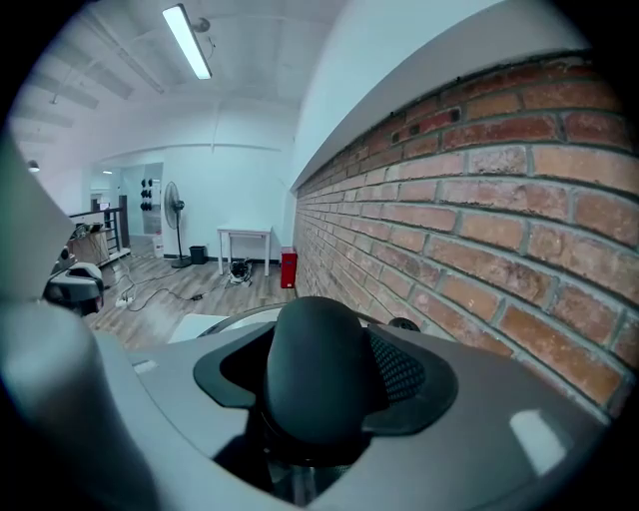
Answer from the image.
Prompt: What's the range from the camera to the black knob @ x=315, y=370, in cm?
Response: 6.1

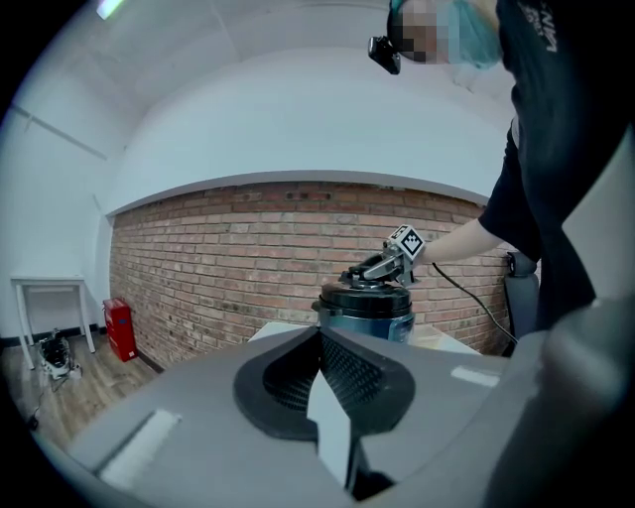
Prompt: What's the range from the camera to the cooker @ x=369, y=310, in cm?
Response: 28.8

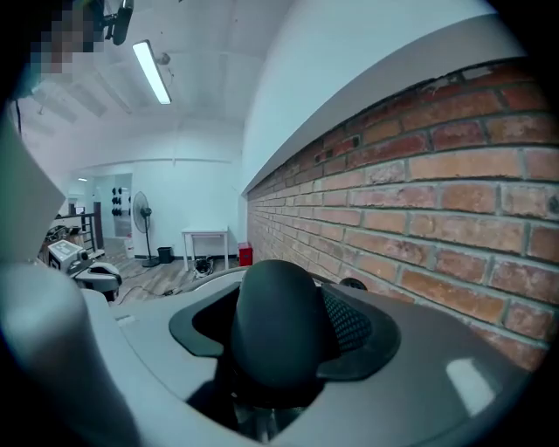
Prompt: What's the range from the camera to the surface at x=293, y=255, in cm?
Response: 70.8

